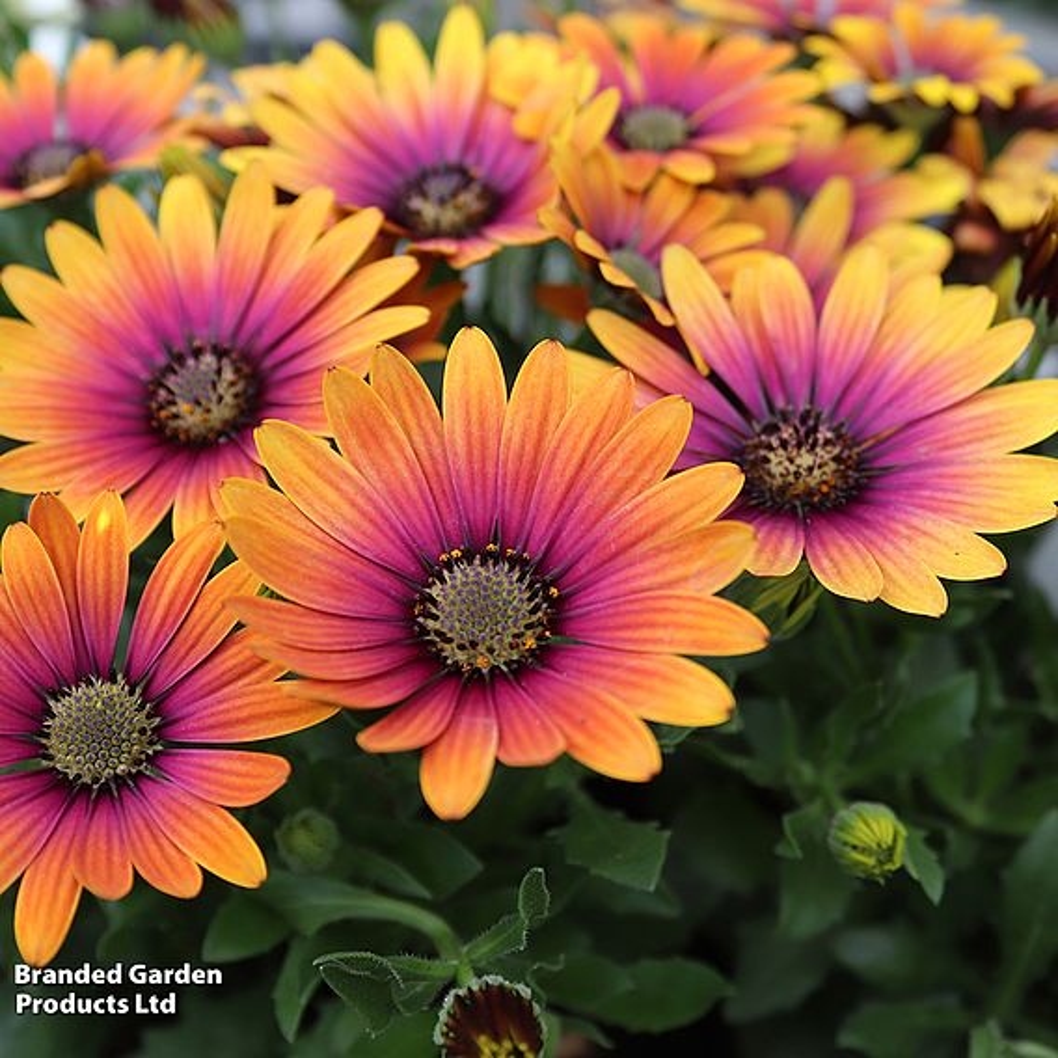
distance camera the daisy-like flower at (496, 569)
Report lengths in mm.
I'd say 232 millimeters.
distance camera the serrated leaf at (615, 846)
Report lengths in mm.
I'd say 248 millimeters.
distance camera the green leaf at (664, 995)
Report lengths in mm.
I'd say 270 millimeters.
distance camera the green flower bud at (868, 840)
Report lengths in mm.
I'd say 239 millimeters.
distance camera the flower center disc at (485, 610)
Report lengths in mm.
I'd say 226 millimeters.
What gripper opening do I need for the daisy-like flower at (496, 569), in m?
Best guess: 0.063 meters.
